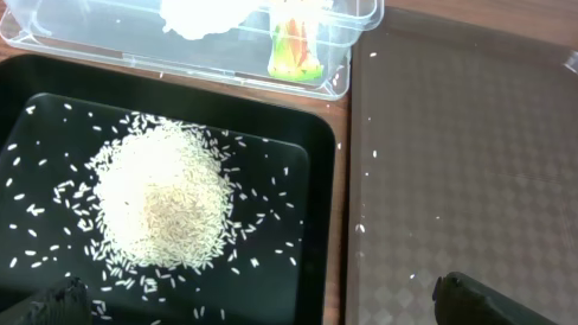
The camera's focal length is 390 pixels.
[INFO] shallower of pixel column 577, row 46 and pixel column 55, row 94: pixel column 55, row 94
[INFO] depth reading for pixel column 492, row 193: 14.6 inches
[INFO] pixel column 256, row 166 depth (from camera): 12.9 inches
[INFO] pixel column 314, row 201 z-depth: 12.6 inches
